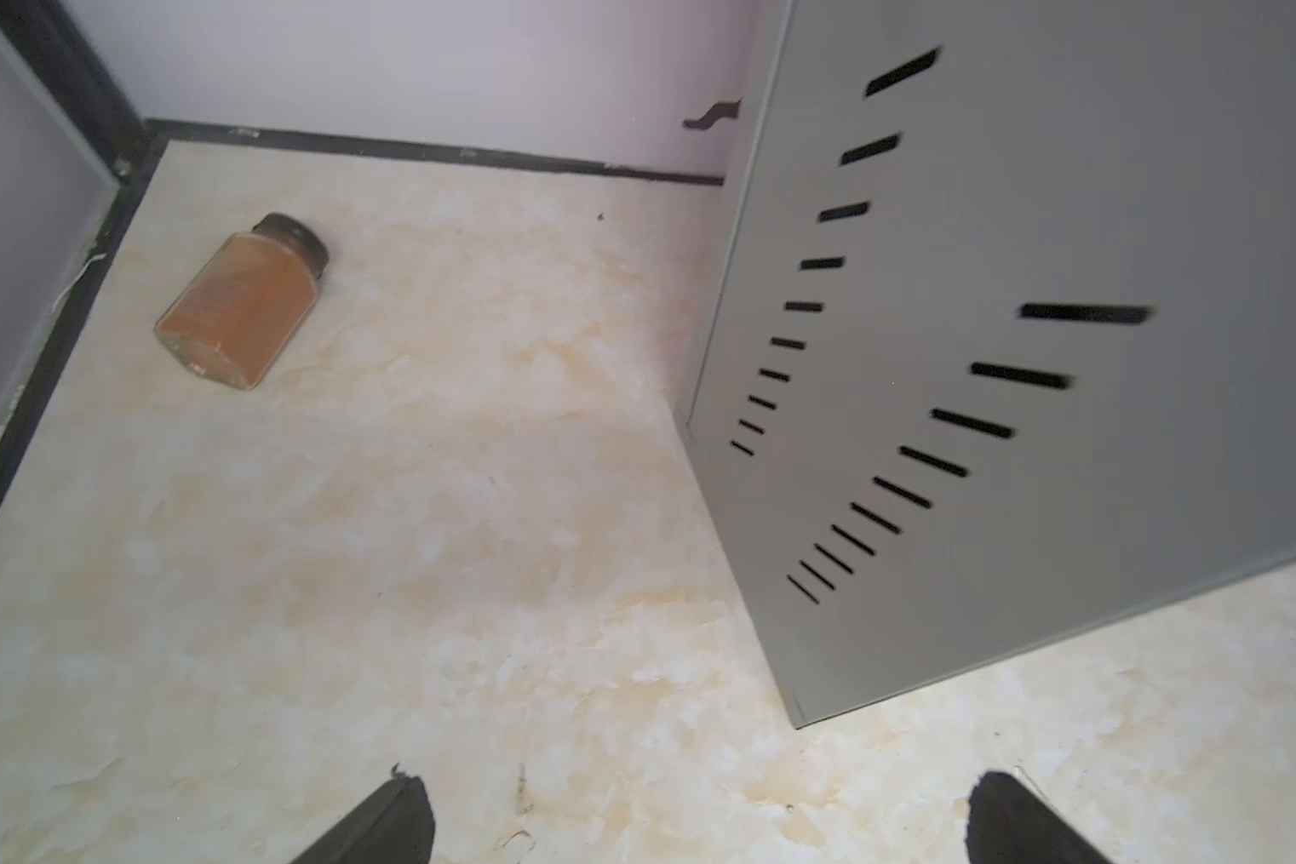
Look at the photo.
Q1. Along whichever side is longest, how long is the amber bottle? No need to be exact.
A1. 11 cm

